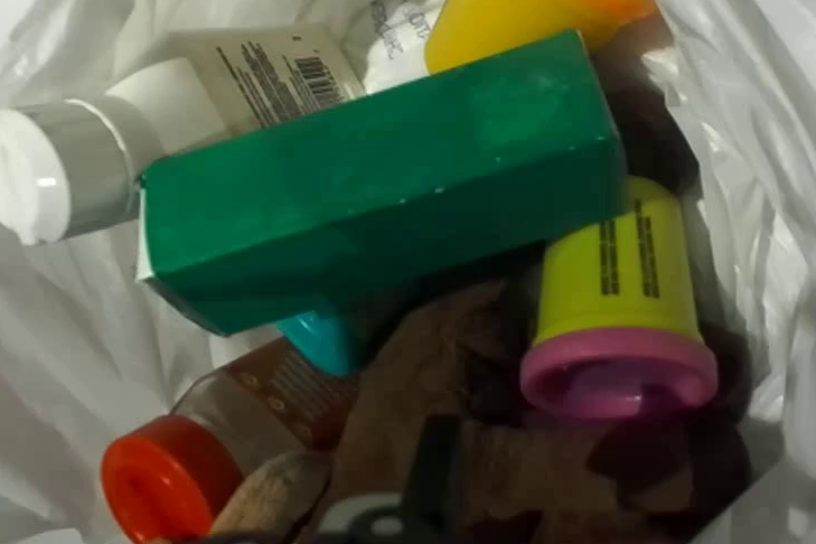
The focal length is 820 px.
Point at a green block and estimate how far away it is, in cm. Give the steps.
Location: (381, 181)
Edge pixels: (141, 267), (611, 119)
Span in the image = sqrt((611 - 141)^2 + (267 - 119)^2) = 493 px
Actual span: about 11.3 cm
Depth = focal length * actual span / span in the image = 820 * 11.3 / 493 = 18.8 cm
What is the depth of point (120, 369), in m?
0.299
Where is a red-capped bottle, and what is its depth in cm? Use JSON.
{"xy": [169, 474], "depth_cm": 22.0}
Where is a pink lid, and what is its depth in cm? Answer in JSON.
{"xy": [619, 375], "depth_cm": 21.4}
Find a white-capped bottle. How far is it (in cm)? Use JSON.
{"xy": [179, 103], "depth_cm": 21.1}
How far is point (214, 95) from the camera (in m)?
0.220
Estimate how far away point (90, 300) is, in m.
0.290
